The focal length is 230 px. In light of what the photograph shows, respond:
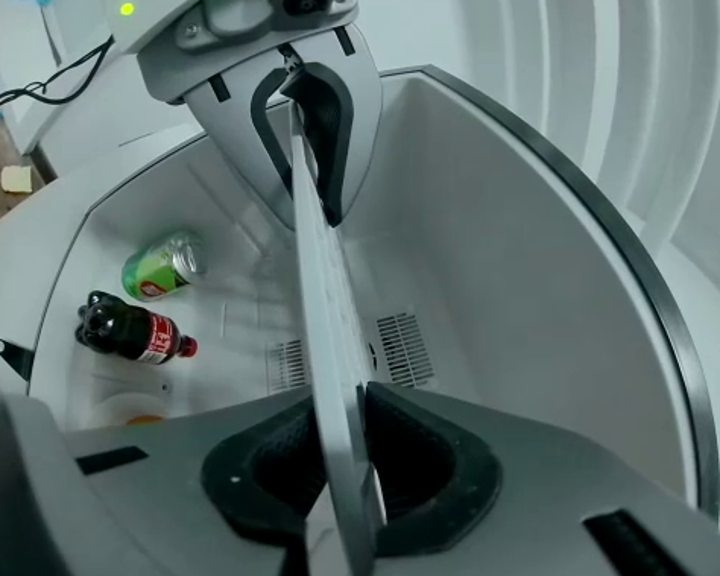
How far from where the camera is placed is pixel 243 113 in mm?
82

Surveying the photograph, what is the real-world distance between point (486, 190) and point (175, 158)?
0.918 feet

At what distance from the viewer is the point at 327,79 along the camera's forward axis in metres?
0.086

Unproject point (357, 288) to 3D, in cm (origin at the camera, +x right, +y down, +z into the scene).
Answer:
(-0.3, 0.0, 30.3)

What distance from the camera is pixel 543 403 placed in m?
0.137

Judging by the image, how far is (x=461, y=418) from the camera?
0.222ft

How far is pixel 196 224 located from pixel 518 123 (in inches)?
12.74

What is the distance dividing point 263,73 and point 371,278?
9.96 inches

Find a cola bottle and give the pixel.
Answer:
(134,330)

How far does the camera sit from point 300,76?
3.45 inches

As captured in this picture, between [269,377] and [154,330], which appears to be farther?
[269,377]

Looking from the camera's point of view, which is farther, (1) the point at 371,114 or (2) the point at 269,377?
(2) the point at 269,377

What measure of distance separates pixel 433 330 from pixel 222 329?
11.53 inches

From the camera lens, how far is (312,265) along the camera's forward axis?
9.1cm

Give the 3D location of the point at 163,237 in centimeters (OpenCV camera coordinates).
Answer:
(-23.0, -5.6, 21.5)

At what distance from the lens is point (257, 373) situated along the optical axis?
27.6 centimetres

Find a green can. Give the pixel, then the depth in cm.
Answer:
[158, 265], 20.1 cm

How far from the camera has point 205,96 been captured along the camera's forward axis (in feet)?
0.230
